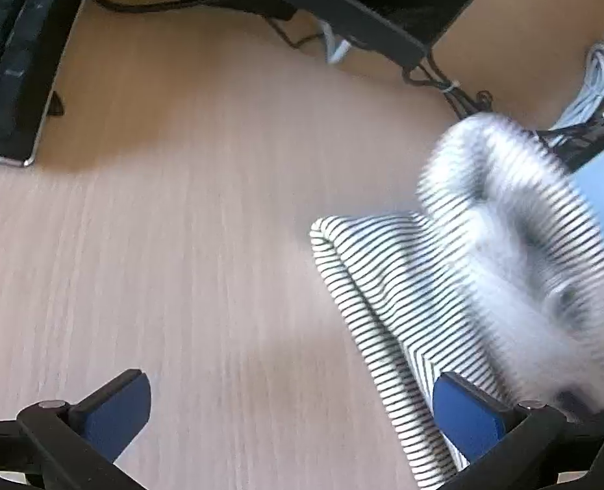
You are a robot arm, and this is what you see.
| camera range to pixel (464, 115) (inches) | 20.8 |
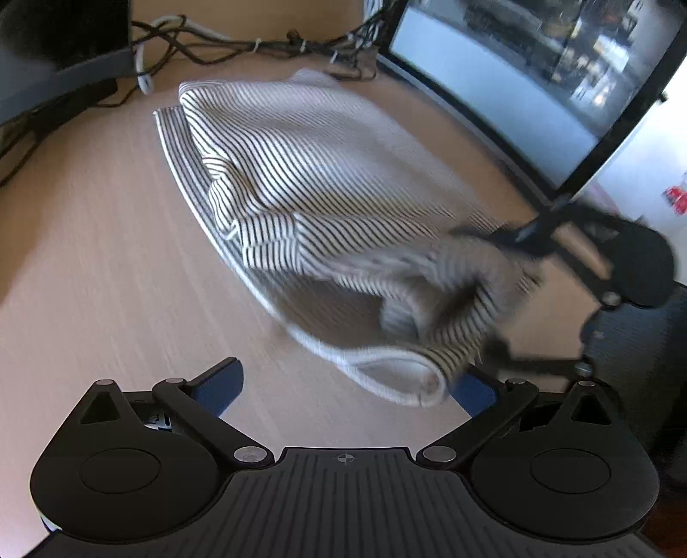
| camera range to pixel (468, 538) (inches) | 1.4 |
